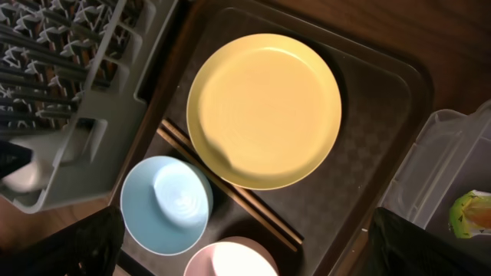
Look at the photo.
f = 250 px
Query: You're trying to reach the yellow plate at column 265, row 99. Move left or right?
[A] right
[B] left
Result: A
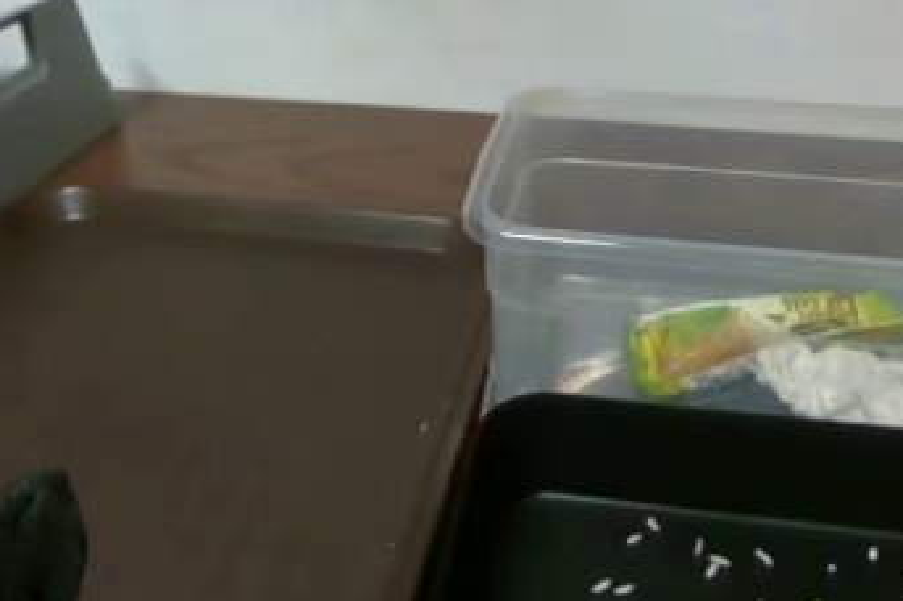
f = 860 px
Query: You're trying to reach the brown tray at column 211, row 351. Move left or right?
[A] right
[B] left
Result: B
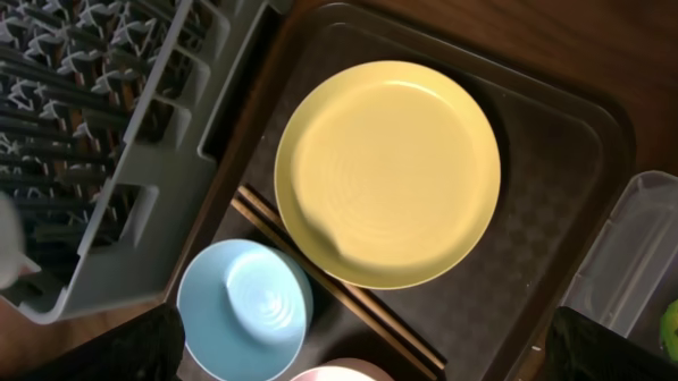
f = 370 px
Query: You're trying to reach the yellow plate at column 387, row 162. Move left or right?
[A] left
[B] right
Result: B
